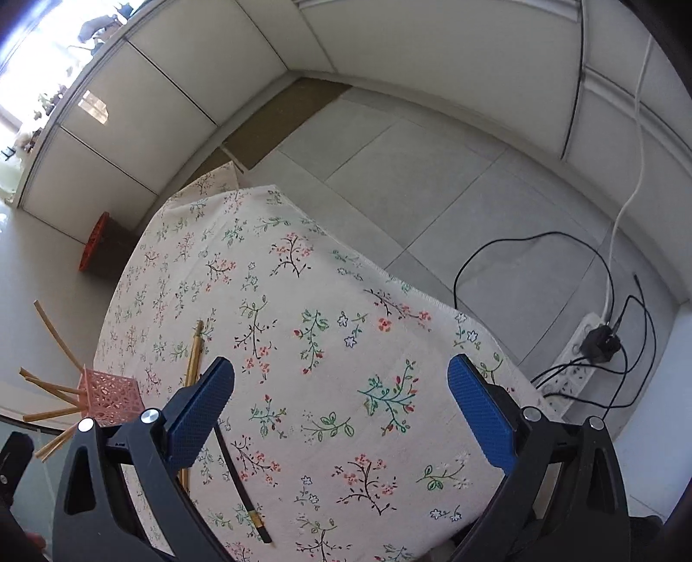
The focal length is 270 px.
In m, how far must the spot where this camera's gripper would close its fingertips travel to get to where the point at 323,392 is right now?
0.09

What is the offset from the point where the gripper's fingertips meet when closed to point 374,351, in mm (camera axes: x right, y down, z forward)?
(23, 13, 66)

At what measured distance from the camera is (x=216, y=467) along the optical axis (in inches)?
8.45

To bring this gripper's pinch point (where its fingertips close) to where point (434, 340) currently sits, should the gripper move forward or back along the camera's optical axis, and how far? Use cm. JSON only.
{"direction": "forward", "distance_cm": 6.1}

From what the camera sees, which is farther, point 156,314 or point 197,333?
point 156,314

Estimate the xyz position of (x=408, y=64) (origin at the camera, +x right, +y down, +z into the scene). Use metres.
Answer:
(0.158, -0.524, 0.453)

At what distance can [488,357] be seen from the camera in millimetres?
182

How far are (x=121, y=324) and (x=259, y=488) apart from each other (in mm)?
417

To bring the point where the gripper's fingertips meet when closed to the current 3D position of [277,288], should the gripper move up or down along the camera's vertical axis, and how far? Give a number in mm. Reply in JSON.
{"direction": "up", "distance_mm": 34}

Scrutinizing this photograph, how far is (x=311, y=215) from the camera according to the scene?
2.059 ft

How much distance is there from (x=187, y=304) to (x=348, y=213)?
0.40 m

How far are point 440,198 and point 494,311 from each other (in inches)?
10.00

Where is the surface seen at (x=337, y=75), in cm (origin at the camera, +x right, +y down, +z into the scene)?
(-1.5, -76.1, 74.5)

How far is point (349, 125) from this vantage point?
69.4 centimetres

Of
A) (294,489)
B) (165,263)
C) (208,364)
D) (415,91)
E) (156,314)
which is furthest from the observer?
(415,91)

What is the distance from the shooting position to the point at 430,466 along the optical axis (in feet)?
0.49

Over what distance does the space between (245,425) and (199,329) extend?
0.13 m

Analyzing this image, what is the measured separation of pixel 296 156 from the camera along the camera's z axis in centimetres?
73.9

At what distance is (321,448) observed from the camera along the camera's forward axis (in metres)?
0.18

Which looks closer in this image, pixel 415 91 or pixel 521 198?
pixel 521 198

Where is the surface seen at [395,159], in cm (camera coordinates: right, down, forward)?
(13.0, -30.5, 58.4)

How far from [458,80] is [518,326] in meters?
0.50

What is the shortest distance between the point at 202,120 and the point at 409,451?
48.67 inches

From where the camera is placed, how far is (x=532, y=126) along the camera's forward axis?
335 mm

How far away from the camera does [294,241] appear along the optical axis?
0.27m

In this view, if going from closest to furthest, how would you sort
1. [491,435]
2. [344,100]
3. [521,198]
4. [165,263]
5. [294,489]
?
1. [491,435]
2. [294,489]
3. [165,263]
4. [521,198]
5. [344,100]

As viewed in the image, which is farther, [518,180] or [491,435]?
[518,180]
